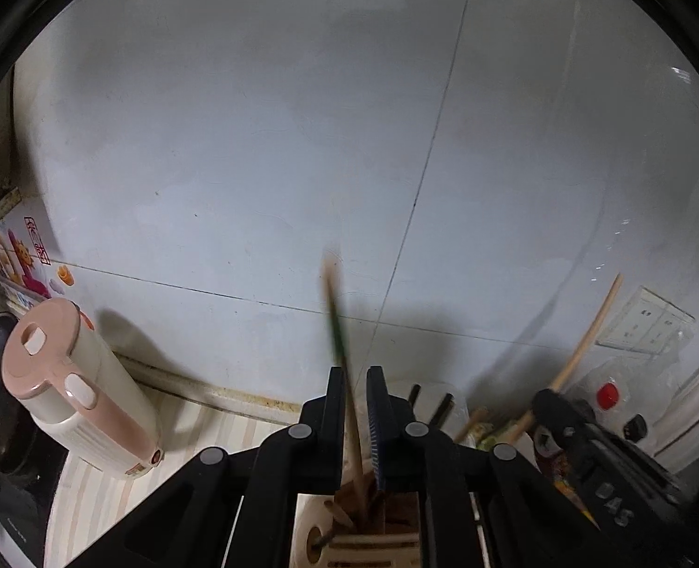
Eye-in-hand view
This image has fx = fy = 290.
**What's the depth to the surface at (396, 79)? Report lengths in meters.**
~0.124 m

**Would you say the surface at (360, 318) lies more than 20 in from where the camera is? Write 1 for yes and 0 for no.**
0

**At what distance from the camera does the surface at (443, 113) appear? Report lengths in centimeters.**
~13.4 cm

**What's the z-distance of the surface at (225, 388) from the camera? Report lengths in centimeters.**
~35.4 cm

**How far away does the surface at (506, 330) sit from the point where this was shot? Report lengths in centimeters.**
~23.8 cm

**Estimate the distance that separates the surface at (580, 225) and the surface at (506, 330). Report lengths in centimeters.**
~12.1 cm

